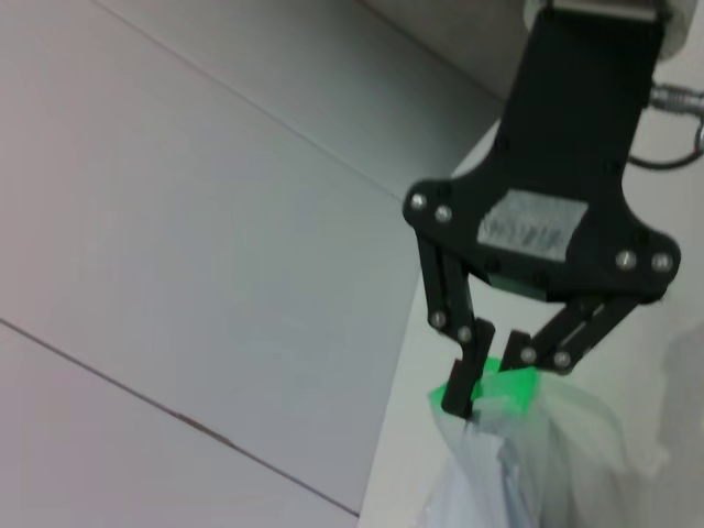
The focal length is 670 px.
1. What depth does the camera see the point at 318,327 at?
25.1 inches
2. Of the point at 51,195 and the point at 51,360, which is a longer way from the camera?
the point at 51,195
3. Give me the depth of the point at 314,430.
22.4 inches
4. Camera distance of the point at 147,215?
24.2 inches
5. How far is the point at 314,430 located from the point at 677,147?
13.7 inches
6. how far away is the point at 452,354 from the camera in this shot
21.3 inches
